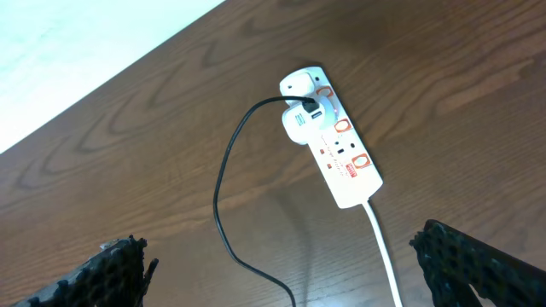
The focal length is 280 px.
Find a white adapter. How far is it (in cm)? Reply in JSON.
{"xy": [319, 127], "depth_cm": 35.6}
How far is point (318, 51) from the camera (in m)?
0.429
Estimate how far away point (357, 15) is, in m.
0.416
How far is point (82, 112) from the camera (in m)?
0.586
